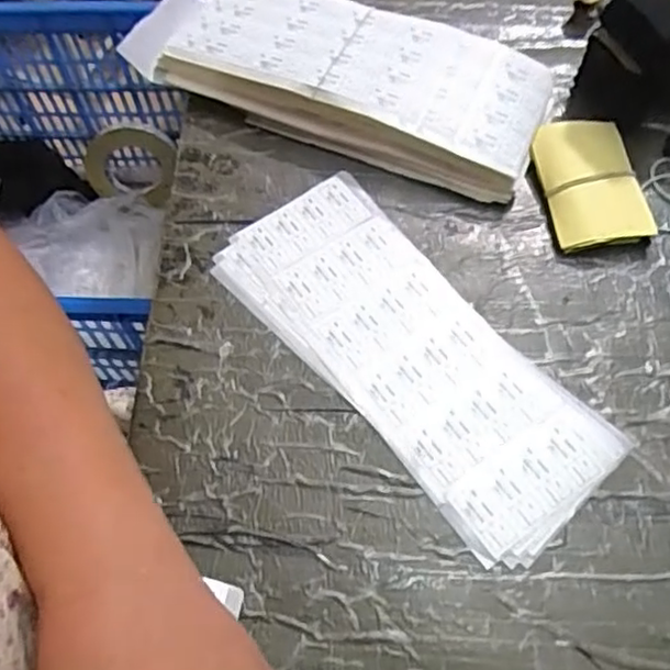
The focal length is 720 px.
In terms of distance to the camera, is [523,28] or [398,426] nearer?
[398,426]

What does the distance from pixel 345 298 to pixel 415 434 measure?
0.10m

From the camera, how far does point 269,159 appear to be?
1.633 feet

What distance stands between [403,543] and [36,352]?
20.9 centimetres

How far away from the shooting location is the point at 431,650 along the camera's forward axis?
0.36 meters

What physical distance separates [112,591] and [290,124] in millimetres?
340

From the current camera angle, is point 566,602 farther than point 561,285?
No

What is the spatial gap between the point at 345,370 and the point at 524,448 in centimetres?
11.1

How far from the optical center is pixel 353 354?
0.43 metres

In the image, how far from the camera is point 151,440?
406 millimetres

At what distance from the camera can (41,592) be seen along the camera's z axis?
0.27 meters

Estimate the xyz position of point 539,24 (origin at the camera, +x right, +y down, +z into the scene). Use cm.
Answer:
(15.6, -23.7, 55.4)

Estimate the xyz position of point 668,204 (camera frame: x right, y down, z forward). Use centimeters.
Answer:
(22.0, -8.6, 48.0)

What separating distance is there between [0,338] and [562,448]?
294 mm

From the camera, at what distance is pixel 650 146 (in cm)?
49.7

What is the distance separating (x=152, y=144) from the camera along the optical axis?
1.01 meters

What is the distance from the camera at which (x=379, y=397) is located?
41.8cm

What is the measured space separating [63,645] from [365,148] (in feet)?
1.15

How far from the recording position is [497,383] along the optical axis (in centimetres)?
42.2

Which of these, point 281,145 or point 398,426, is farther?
point 281,145

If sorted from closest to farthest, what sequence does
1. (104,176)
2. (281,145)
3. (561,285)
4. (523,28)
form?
(561,285)
(281,145)
(523,28)
(104,176)

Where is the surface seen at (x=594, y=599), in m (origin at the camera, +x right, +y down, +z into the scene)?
(0.133, 0.136, 0.369)

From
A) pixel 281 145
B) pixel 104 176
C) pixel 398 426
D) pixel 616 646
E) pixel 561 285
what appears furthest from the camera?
pixel 104 176
